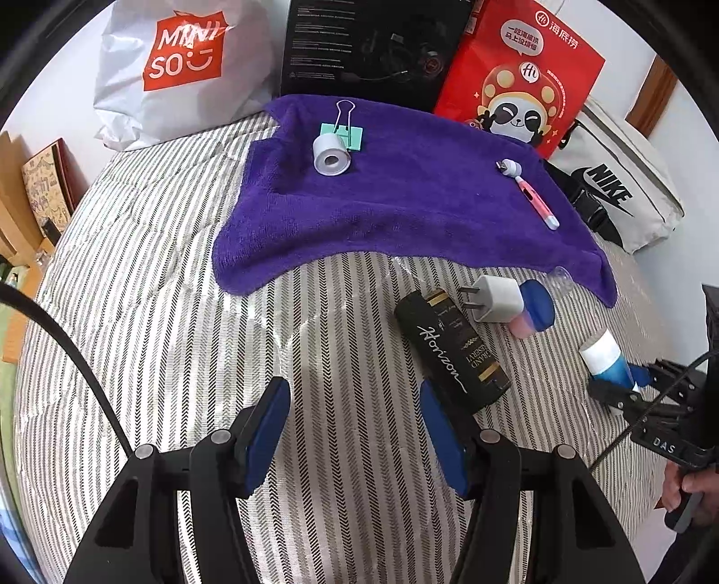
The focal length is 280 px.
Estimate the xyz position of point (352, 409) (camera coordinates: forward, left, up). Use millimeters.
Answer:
(137, 1, -50)

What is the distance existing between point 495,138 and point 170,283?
0.401 m

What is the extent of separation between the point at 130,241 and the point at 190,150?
13.2 centimetres

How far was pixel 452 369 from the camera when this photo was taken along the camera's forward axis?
0.471 ft

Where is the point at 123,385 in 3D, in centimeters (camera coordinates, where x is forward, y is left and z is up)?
(11.4, 13.5, -4.3)

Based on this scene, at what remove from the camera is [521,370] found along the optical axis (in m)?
0.163

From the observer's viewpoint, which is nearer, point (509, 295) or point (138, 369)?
point (138, 369)

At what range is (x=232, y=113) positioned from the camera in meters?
0.238

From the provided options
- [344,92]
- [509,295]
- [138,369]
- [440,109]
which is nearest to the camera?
[138,369]

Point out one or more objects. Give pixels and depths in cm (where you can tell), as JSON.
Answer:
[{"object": "black carton", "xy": [372, 45]}, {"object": "Nike bag", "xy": [619, 189]}, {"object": "tape roll", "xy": [331, 155], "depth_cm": 19.6}, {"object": "black Horizon box", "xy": [451, 348], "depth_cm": 15.0}, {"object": "white charger plug", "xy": [496, 298], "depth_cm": 15.8}, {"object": "green binder clip", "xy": [343, 133]}]

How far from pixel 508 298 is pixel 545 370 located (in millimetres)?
69

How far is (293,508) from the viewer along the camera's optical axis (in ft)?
0.349

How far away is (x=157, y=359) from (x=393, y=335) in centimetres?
14.0

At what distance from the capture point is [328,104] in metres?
0.242

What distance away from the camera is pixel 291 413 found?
5.13 inches

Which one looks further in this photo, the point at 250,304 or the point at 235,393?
the point at 250,304

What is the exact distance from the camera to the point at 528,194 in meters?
0.270

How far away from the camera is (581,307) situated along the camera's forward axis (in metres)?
0.209
